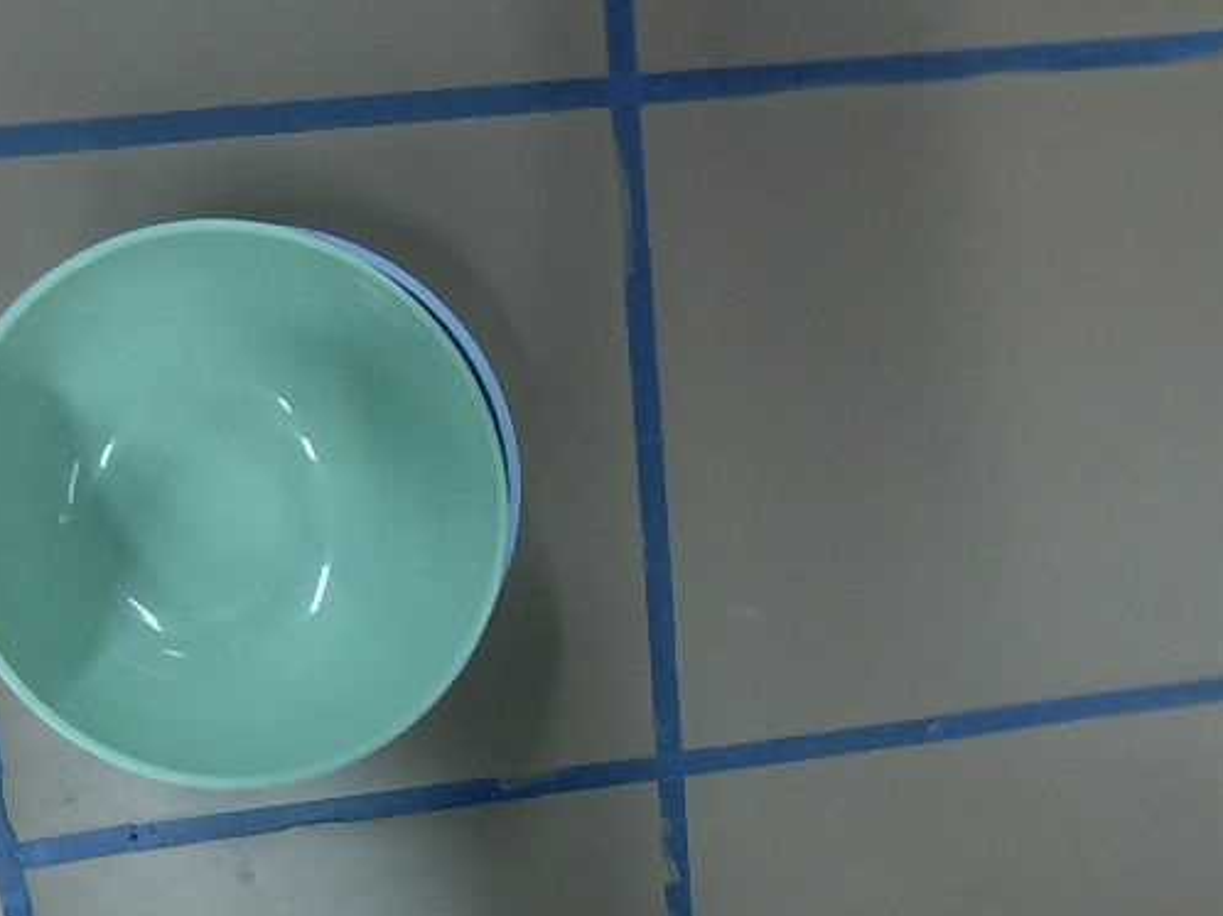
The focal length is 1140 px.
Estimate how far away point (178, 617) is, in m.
0.37
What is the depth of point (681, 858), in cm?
42.8
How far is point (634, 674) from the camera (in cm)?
41.5
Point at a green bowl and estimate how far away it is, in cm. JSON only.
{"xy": [224, 477], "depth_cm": 37.6}
